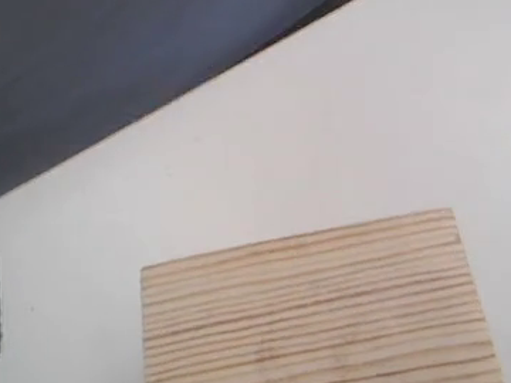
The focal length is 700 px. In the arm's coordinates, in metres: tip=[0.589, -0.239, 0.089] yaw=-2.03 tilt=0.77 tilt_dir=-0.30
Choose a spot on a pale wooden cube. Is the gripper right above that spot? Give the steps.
Pale wooden cube: pixel (322, 362)
Where the gripper would land: (308, 340)
Error right in the image ≈ 0.003 m
Error up in the image ≈ -0.004 m
Image right, in the arm's axes = (cos(yaw), sin(yaw)) = (cos(-2.03), sin(-2.03)) = (-0.443, -0.896)
Image up, in the arm's axes = (-sin(yaw), cos(yaw)) = (0.896, -0.443)
Move = error right × image right + error up × image up = 0.003 × (-0.443, -0.896) + (-0.004) × (0.896, -0.443) = (-0.005, -0.001) m
New position = tip + move = (0.589, -0.239) + (-0.005, -0.001) = (0.584, -0.240) m
Length of the move = √((-0.005)² + (-0.001)²) = 0.005 m
Lined up (within 0.02 m)? 0.005 < 0.02, so yes
